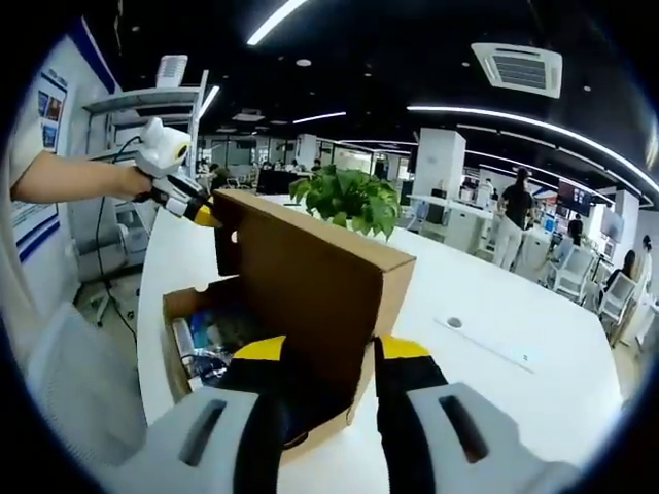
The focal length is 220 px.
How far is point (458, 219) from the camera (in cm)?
267.8
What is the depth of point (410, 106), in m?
3.616
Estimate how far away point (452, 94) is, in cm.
261.9
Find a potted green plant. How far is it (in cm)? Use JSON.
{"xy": [351, 198], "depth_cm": 63.5}
